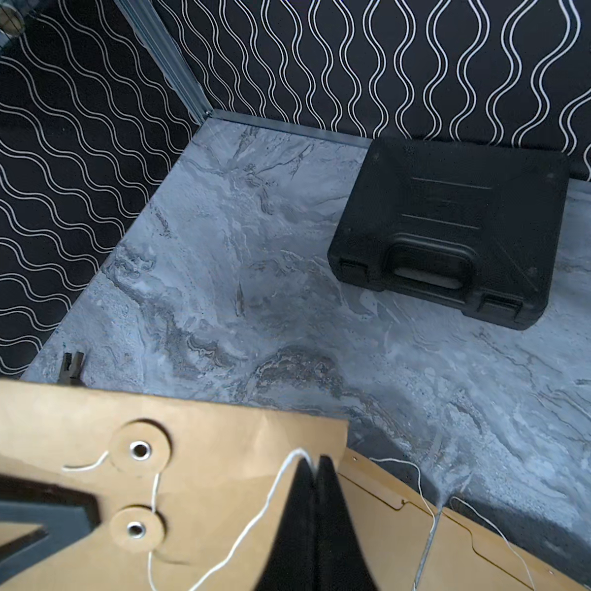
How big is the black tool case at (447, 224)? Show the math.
Physical span ≈ 23.0 cm
Edges: (345, 207), (557, 244)
Apparent span = √((557 - 345)² + (244 - 207)²) = 215 px
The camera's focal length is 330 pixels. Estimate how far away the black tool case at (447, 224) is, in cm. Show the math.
Distance = focal length × physical span / apparent span = 330 × 23.0 / 215 = 35.3 cm
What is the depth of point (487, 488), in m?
0.320
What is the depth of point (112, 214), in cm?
64.6
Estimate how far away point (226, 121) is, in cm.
66.3
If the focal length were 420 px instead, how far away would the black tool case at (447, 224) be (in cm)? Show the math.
Distance = focal length × physical span / apparent span = 420 × 23.0 / 215 = 44.9 cm
